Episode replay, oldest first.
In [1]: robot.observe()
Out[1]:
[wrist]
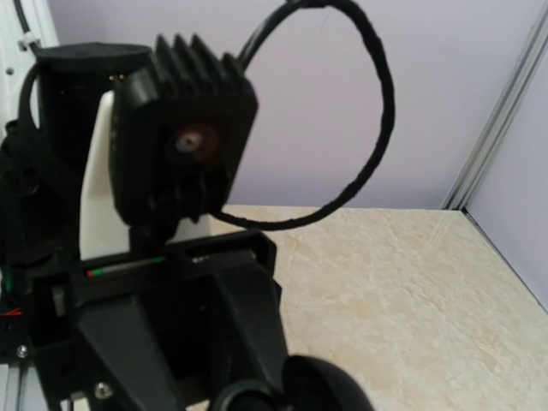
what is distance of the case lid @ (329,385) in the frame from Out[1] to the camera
9.1 cm or so.
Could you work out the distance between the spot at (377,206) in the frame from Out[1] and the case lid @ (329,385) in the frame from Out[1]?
About 79.4 cm apart.
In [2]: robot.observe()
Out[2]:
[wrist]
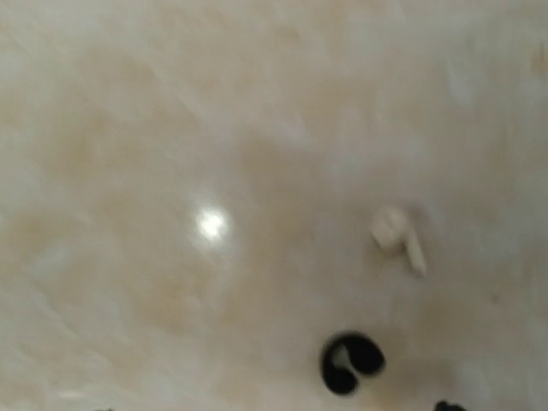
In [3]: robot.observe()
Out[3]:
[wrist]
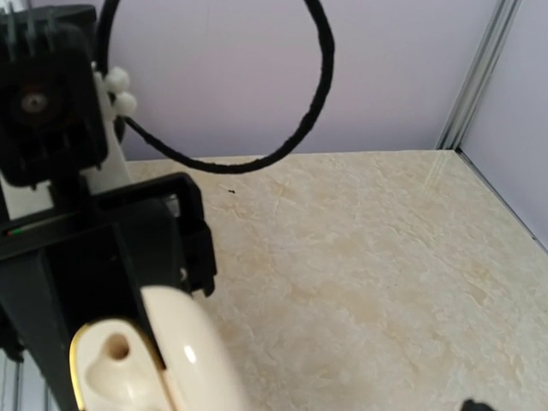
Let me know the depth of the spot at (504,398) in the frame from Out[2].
I'd estimate 16.4 cm.
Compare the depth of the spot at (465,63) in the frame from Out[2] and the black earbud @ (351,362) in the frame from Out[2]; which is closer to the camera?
That's the black earbud @ (351,362) in the frame from Out[2].
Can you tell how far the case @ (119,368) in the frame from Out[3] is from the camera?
Looks like 10.9 cm.
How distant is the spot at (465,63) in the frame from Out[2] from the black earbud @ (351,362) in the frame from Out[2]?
15.5 cm
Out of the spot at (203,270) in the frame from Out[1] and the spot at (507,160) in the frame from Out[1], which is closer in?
It looks like the spot at (203,270) in the frame from Out[1] is nearer.
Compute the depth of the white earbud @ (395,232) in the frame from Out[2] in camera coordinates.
Looks like 18.7 cm.
